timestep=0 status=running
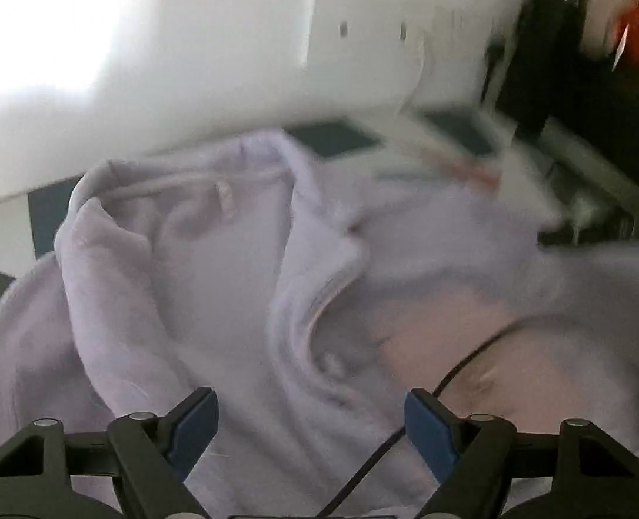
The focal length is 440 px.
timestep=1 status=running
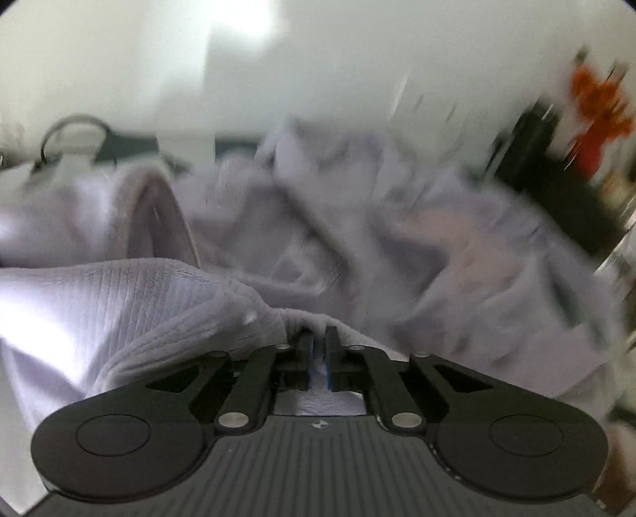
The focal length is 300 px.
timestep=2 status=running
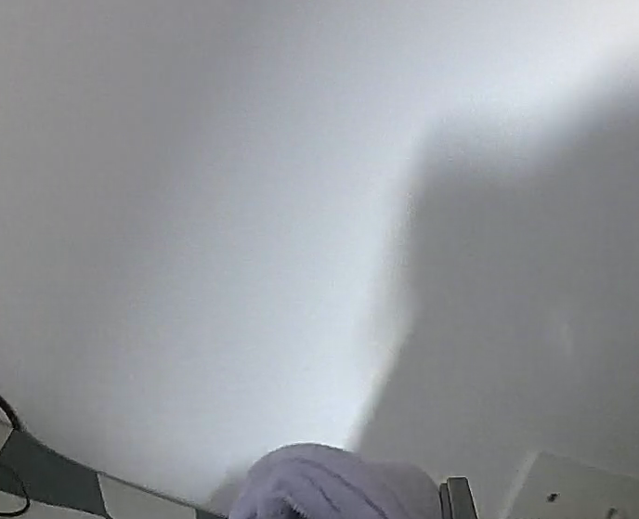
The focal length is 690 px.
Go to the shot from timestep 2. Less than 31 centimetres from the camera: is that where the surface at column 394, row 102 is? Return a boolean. False
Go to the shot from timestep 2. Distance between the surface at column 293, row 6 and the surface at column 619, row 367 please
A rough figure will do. It comes to 44 centimetres.
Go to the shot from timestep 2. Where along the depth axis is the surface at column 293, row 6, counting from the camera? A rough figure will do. Roughly 53 centimetres from the viewpoint.
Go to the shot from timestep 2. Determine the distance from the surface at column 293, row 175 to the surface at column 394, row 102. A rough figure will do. About 10 centimetres apart.
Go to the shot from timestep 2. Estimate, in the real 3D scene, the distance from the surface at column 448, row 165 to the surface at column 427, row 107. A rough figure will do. About 5 centimetres.
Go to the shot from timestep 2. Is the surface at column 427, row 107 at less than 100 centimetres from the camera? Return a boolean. True
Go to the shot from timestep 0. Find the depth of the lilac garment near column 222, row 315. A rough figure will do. 27 centimetres.
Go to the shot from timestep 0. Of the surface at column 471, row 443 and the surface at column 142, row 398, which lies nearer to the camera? The surface at column 471, row 443, by the look of it.
